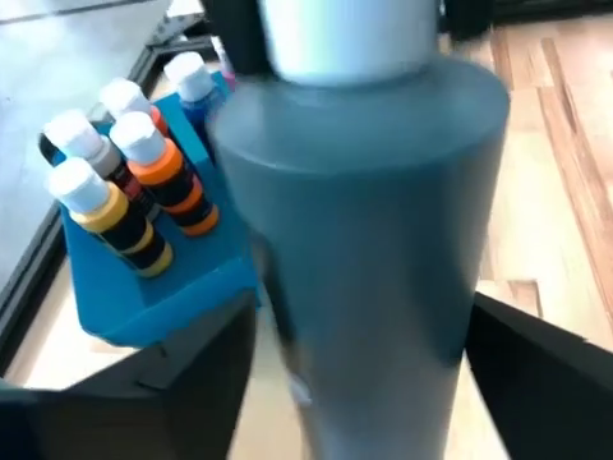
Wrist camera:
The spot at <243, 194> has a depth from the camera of 6.4 cm.
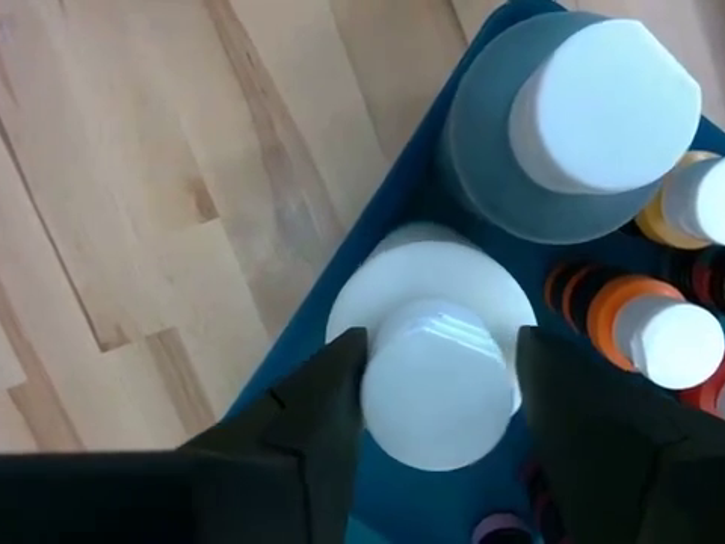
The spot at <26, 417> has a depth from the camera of 28.2 cm.
